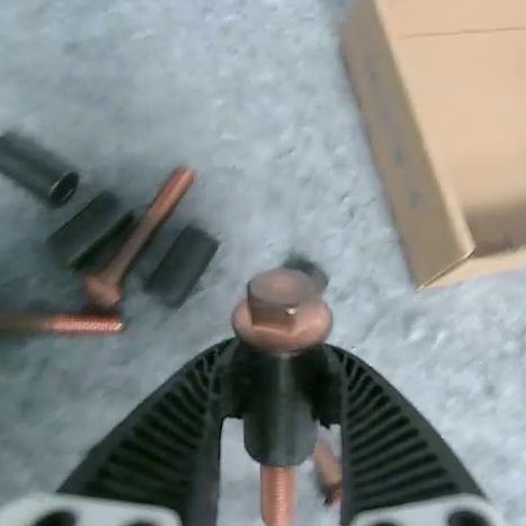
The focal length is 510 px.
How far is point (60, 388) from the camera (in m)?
0.21
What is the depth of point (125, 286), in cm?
22.7
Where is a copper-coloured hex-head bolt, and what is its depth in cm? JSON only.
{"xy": [103, 285], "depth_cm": 21.1}
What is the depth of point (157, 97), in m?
0.26
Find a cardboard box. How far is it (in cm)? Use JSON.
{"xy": [508, 99], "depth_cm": 30.5}
